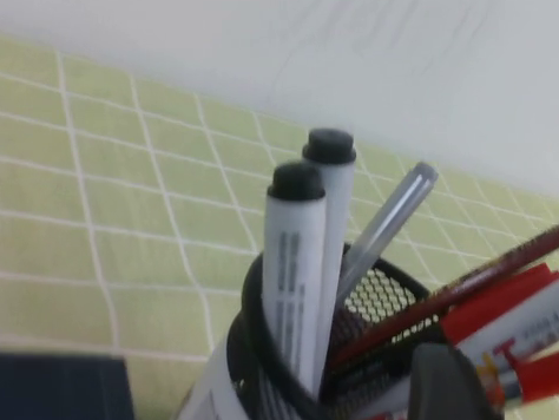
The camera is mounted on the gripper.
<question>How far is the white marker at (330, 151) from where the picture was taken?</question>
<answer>Roughly 199 mm.</answer>
